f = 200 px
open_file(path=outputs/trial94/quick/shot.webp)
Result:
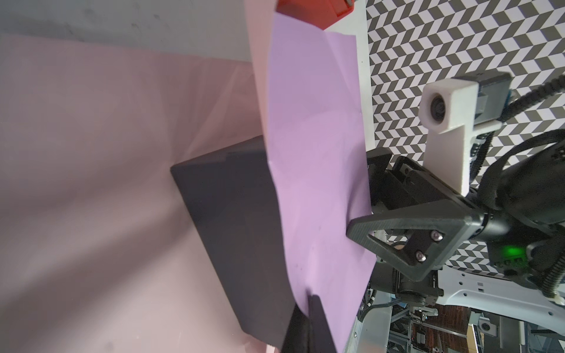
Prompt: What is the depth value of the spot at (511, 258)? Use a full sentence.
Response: The photo places the spot at (511, 258) at a depth of 17.4 cm.

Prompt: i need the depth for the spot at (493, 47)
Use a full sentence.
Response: From the viewpoint of this photo, the spot at (493, 47) is 47.1 cm away.

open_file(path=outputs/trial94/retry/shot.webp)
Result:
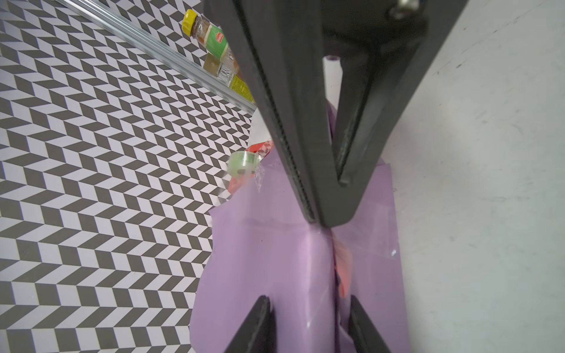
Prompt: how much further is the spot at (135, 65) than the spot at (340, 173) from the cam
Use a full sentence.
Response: Subtracting the depth of the spot at (340, 173) from that of the spot at (135, 65) gives 47.2 cm.

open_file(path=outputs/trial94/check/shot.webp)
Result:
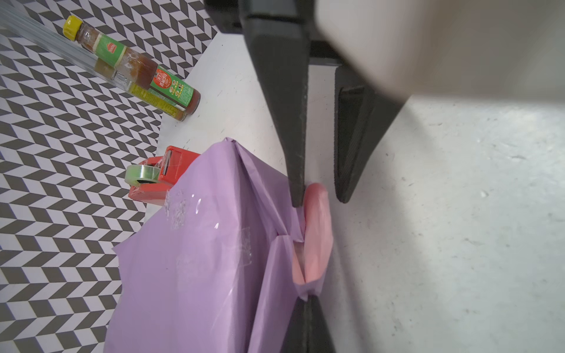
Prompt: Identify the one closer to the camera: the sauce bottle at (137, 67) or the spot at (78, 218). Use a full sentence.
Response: Measured from the camera, the closer of the sauce bottle at (137, 67) and the spot at (78, 218) is the sauce bottle at (137, 67).

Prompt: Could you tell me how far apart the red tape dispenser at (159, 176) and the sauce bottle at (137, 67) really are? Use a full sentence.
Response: Between the red tape dispenser at (159, 176) and the sauce bottle at (137, 67), the distance is 22.7 cm.

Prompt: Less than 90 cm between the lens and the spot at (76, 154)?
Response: Yes

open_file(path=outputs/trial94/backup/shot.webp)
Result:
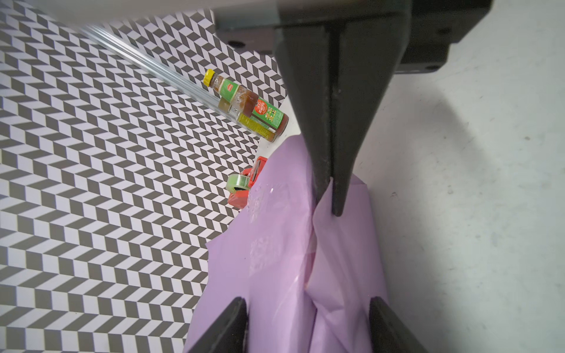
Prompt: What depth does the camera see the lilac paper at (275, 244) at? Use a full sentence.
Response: In this image, the depth of the lilac paper at (275, 244) is roughly 9.6 cm.

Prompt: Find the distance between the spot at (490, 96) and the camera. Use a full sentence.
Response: Measured from the camera, the spot at (490, 96) is 11.3 cm away.

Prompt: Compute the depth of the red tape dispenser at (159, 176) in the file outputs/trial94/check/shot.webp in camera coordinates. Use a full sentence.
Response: Along the camera's viewing axis, the red tape dispenser at (159, 176) in the file outputs/trial94/check/shot.webp is 26.6 cm out.

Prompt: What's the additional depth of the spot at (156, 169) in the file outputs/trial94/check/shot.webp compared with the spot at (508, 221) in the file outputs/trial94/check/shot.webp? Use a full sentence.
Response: The additional distance from the camera to the spot at (156, 169) in the file outputs/trial94/check/shot.webp, beyond the spot at (508, 221) in the file outputs/trial94/check/shot.webp, is 18.5 cm.

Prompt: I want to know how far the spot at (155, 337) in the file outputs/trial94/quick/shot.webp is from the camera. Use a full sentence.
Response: The spot at (155, 337) in the file outputs/trial94/quick/shot.webp lies at roughly 10.5 cm from the camera.

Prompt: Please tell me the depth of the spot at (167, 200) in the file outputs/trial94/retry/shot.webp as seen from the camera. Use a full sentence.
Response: The distance between the lens and the spot at (167, 200) in the file outputs/trial94/retry/shot.webp is 44.6 cm.

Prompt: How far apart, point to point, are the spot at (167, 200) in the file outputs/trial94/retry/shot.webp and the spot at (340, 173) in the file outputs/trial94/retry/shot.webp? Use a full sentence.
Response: The real-world distance between the spot at (167, 200) in the file outputs/trial94/retry/shot.webp and the spot at (340, 173) in the file outputs/trial94/retry/shot.webp is approximately 48.5 cm.

